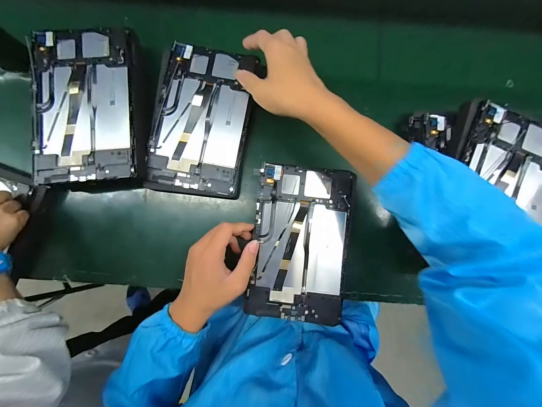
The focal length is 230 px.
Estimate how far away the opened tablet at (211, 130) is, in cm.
38.2
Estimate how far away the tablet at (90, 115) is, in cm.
35.1
